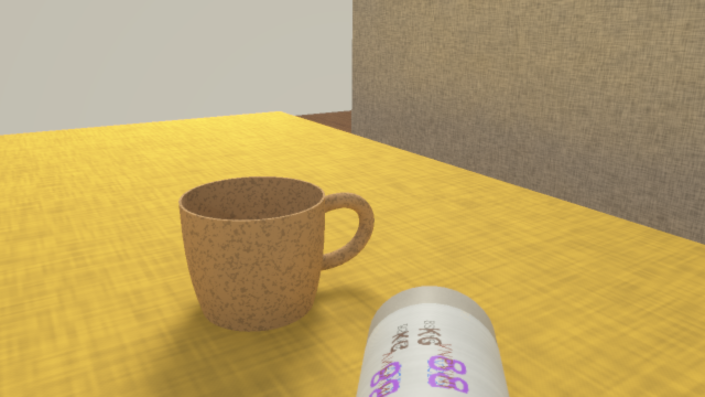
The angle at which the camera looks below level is 18 degrees.
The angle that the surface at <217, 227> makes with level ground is 90 degrees.
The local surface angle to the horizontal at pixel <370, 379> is 52 degrees.
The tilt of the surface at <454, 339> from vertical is 76 degrees.
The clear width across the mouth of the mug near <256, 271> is 7.9 centimeters.
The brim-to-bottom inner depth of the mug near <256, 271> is 6.2 centimeters.
